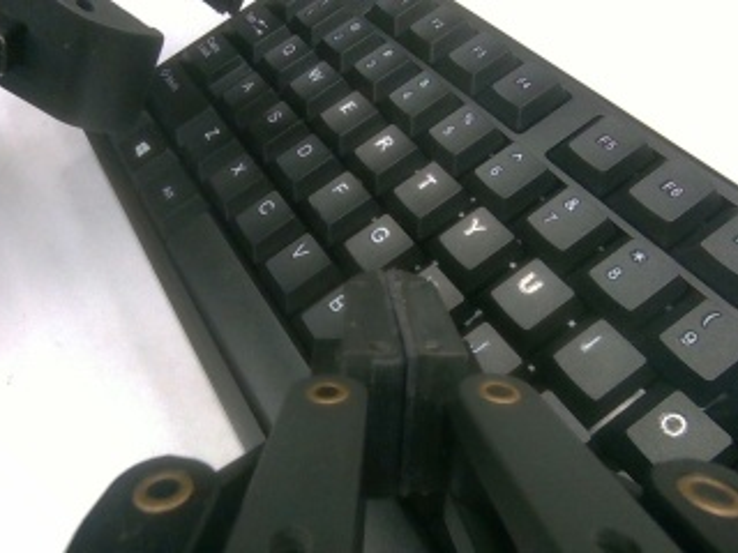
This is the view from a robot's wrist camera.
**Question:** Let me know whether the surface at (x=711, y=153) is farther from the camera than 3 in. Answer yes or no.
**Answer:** Yes

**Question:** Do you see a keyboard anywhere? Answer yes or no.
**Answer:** Yes

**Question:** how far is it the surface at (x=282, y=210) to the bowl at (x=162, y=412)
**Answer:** Not in view

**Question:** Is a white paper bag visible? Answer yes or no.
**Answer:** No

